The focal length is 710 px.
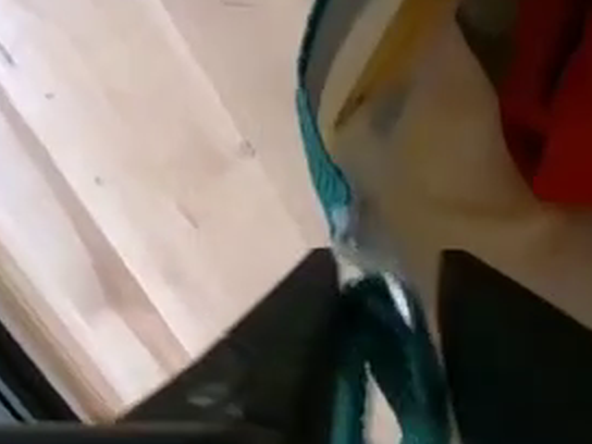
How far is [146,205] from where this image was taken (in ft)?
0.99

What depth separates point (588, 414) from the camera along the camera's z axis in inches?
2.40

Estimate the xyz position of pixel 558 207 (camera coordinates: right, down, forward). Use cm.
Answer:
(7.5, -0.4, 19.9)

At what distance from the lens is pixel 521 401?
7.3 cm

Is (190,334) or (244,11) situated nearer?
(244,11)

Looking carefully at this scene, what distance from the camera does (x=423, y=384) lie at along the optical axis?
102 mm

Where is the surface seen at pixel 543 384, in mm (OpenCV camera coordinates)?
(24, 16, 68)

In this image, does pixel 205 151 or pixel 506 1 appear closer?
pixel 506 1

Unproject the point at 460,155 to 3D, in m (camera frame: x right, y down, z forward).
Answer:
(0.042, -0.017, 0.180)

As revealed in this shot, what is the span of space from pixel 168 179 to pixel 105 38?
61 millimetres

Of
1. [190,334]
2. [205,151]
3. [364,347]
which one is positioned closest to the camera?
[364,347]

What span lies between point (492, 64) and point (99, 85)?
157mm

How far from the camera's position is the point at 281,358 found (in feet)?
0.24

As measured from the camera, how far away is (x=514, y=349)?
0.07 meters

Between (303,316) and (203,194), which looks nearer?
(303,316)

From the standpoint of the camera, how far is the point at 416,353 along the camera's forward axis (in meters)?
0.10

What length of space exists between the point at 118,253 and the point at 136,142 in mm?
60

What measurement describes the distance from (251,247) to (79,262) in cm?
9.0

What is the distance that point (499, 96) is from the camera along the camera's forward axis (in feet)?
0.63

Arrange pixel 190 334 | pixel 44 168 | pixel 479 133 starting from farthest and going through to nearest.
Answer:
pixel 190 334, pixel 44 168, pixel 479 133

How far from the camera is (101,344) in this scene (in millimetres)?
359

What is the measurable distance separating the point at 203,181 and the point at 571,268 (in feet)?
0.49
